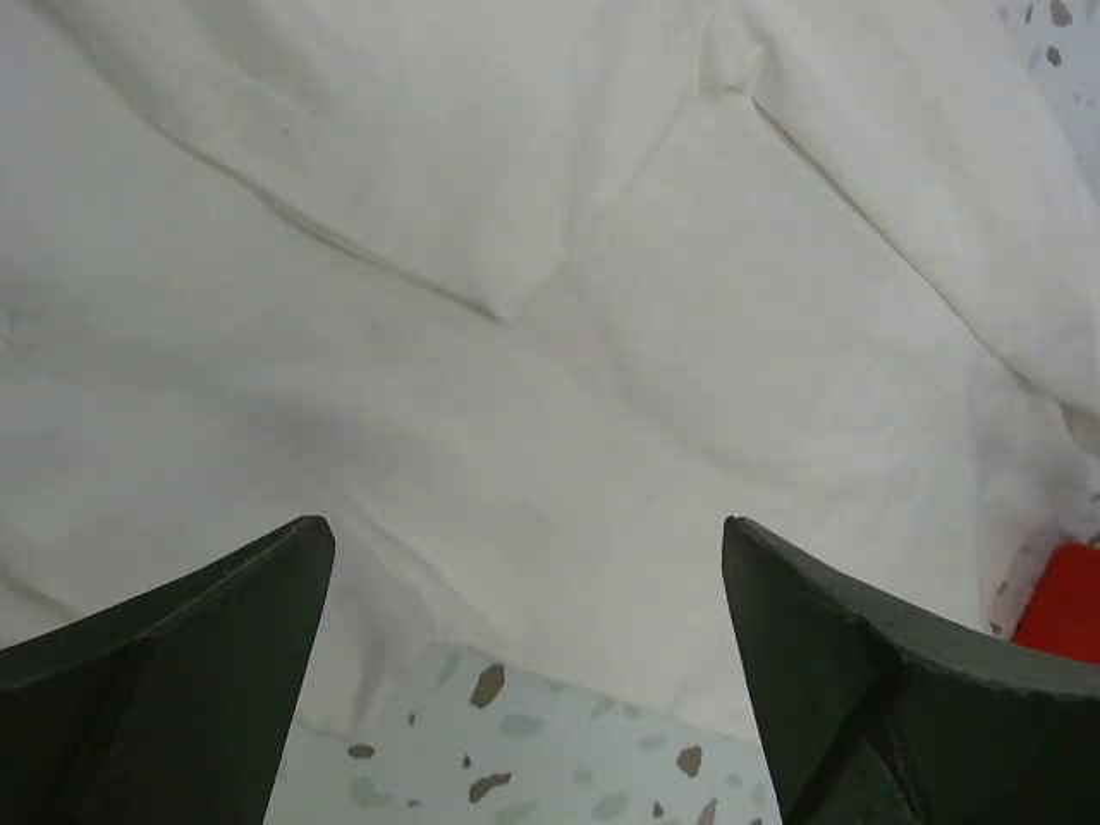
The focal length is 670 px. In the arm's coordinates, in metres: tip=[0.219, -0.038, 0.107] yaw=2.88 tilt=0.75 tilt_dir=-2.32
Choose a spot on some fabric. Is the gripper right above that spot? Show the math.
Fabric: at (739, 348)
Spot straight below the gripper: (420, 435)
Offset right in the picture ≈ 0.142 m
Offset up in the picture ≈ 0.028 m
Picture right, in the arm's axes = (cos(yaw), sin(yaw)) = (cos(2.88), sin(2.88)) = (-0.966, 0.259)
Picture up, in the arm's axes = (-sin(yaw), cos(yaw)) = (-0.259, -0.966)
Move = offset right × picture right + offset up × picture up = 0.142 × (-0.966, 0.259) + 0.028 × (-0.259, -0.966) = (-0.144, 0.010) m
Target = tip + move = (0.219, -0.038) + (-0.144, 0.010) = (0.075, -0.028) m
Distance to move = √((-0.144)² + 0.010²) = 0.144 m
Lined up (within 0.02 m)? 0.144 ≥ 0.02, so no
